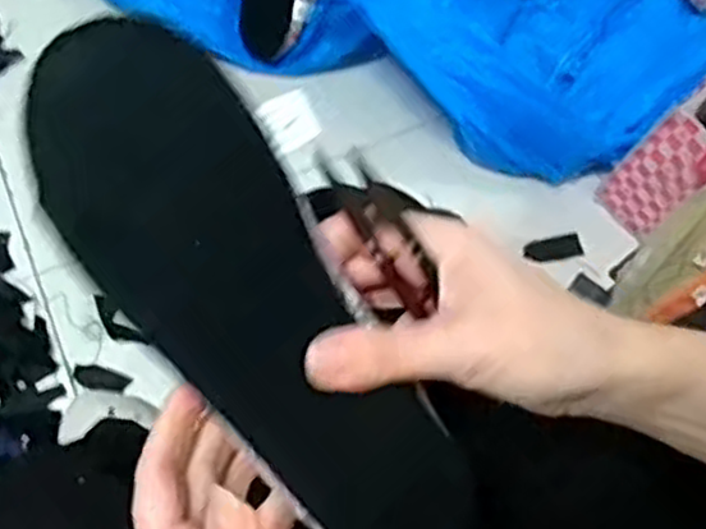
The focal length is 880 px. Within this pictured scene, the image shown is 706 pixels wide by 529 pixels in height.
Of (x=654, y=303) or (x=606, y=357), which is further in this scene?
(x=654, y=303)

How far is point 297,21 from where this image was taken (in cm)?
95.3

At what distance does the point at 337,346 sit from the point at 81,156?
11.8 centimetres

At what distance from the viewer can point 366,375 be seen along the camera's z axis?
0.328 m

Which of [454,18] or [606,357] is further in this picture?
[454,18]

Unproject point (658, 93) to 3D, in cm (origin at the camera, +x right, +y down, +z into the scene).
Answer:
(33.1, -18.8, 99.4)

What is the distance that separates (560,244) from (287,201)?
657 mm

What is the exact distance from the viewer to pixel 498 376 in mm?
331

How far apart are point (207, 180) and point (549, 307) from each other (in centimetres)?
13.4

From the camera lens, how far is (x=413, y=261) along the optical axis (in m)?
0.346

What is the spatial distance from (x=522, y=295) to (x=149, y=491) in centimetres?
15.9

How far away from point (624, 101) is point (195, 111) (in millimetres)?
781

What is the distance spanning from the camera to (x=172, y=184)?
324mm

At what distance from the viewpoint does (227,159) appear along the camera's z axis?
325mm

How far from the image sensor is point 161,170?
323mm

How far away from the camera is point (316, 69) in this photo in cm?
97.8

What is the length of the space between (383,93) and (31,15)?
43.5cm

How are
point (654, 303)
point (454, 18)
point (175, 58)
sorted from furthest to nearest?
point (454, 18)
point (654, 303)
point (175, 58)

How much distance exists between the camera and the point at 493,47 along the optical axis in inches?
36.13

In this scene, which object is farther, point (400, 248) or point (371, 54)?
point (371, 54)

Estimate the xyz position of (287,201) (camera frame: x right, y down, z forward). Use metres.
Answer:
(-0.025, -0.024, 0.331)

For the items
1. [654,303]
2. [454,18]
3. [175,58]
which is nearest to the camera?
[175,58]

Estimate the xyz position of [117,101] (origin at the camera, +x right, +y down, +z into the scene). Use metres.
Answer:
(-0.087, -0.060, 0.316)
